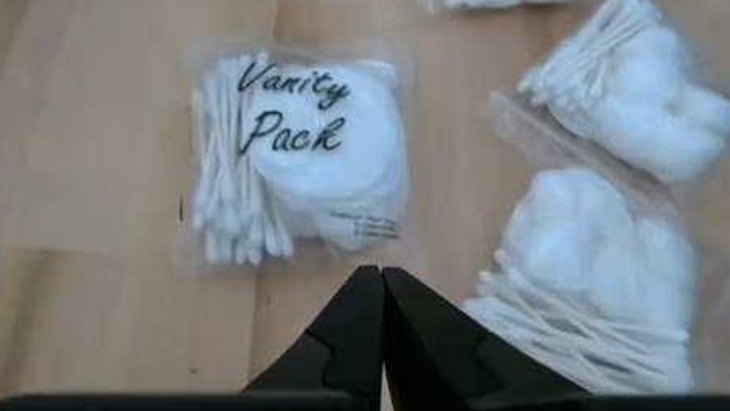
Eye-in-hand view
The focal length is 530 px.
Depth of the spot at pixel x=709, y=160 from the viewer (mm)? roughly 228 mm
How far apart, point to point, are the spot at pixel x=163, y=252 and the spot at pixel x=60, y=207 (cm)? roughly 4.2 cm
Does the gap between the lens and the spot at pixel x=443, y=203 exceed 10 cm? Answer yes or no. yes
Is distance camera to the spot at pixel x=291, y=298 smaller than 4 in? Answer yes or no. no
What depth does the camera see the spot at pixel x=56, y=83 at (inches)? roughly 8.2 in
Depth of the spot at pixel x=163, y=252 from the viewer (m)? roughly 0.188 m
